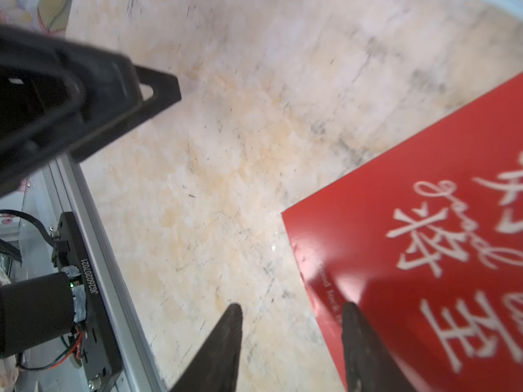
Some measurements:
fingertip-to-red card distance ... 0.07 m
